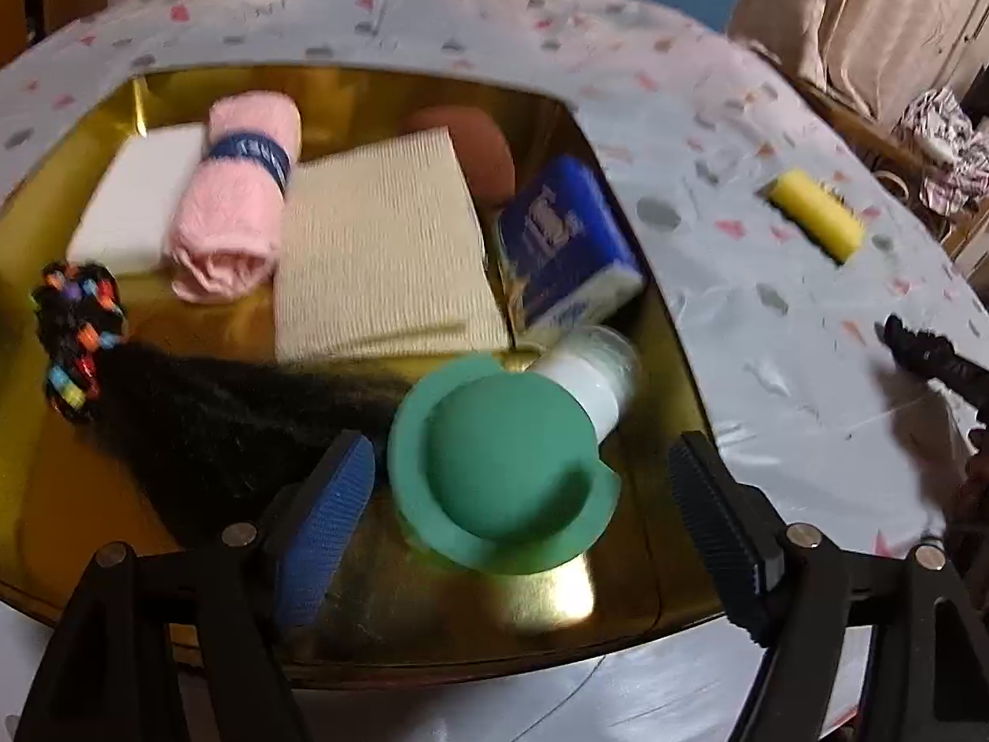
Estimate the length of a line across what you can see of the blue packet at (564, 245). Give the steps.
Physical size: about 5.2 cm
Endpoints: (505, 274), (616, 221)
Size in the image = sqrt((616 - 505)^2 + (274 - 221)^2) = 123 px
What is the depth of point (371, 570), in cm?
13.0
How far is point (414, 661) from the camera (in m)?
0.11
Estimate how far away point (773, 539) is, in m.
0.07
